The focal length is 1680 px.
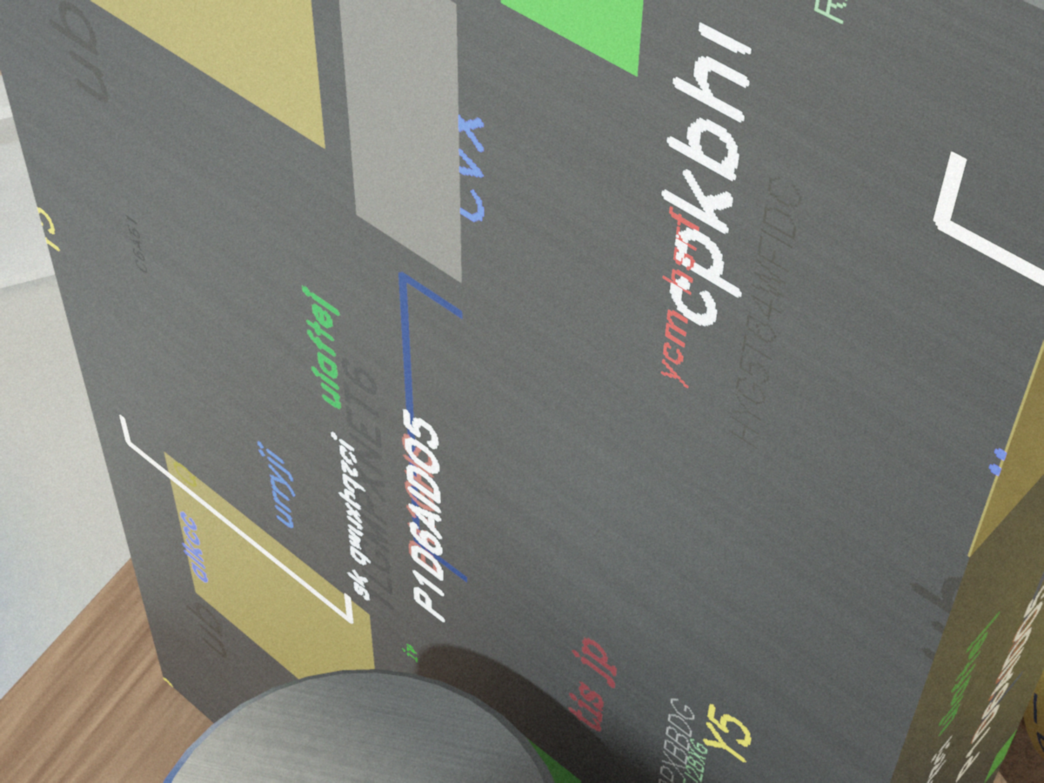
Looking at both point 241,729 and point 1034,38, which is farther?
point 241,729

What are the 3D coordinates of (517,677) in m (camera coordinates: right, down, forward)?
(-0.001, 0.048, 0.285)

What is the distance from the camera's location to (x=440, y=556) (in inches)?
10.97

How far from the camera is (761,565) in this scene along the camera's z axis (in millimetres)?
215

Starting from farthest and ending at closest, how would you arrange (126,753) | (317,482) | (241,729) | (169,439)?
(126,753), (169,439), (317,482), (241,729)

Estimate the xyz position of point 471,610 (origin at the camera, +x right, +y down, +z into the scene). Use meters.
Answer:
(-0.008, 0.037, 0.282)

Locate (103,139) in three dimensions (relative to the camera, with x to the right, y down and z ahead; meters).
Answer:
(-0.069, -0.042, 0.277)

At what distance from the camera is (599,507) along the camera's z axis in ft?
0.770

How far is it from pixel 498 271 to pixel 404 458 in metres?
0.058

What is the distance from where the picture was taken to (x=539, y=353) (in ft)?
0.731

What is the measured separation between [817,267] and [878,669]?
0.197 feet

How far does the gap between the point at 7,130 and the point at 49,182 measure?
144.7cm

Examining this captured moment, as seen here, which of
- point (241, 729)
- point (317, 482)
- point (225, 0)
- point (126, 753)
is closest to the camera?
point (225, 0)

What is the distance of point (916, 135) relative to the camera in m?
0.157

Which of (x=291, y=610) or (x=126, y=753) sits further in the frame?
(x=126, y=753)

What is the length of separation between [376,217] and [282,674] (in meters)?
0.164

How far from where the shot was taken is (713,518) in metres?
0.216

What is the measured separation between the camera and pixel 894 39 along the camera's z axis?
0.152 metres

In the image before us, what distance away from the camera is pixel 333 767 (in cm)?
25.8

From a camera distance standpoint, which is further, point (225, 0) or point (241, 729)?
point (241, 729)

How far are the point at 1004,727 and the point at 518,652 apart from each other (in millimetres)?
83

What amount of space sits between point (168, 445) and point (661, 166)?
17.8 cm

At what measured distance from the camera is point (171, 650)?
1.360 ft
